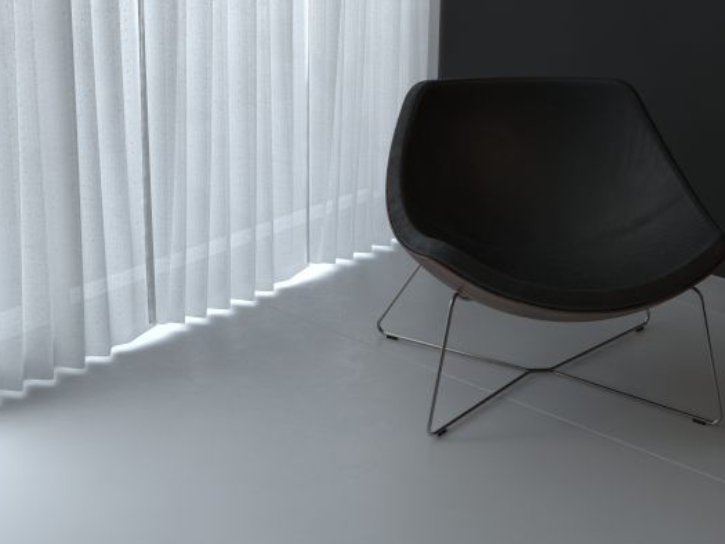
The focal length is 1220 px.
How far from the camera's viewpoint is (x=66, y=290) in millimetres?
3023

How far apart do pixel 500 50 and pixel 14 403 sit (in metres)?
1.82

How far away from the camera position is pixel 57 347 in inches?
121

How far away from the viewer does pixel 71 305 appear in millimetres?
3034

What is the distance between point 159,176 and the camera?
315 cm

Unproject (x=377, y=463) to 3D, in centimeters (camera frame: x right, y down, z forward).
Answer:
(3, 41, 272)

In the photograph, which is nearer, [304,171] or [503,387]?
[503,387]

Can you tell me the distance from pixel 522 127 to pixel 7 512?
1.63 meters

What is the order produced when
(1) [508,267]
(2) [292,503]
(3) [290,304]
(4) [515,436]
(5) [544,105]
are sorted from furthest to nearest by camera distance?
(3) [290,304] > (5) [544,105] > (1) [508,267] > (4) [515,436] > (2) [292,503]

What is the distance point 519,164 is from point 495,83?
0.23 m

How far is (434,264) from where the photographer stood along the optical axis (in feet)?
8.81

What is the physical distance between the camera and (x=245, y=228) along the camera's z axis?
11.3ft

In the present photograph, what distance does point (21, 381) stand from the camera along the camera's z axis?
296cm

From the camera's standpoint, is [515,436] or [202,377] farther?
[202,377]

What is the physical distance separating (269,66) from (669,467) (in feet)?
4.86

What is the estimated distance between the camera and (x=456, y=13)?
3852mm

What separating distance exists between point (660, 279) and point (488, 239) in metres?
0.53

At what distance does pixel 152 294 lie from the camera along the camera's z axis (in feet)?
10.7

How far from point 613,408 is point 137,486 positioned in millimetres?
1145

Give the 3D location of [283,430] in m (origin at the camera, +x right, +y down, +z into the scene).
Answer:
(-0.18, 0.36, 2.85)

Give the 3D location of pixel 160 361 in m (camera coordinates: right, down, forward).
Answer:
(-0.52, 0.23, 3.17)

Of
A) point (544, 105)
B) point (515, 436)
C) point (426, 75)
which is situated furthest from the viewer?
point (426, 75)

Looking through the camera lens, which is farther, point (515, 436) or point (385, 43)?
point (385, 43)
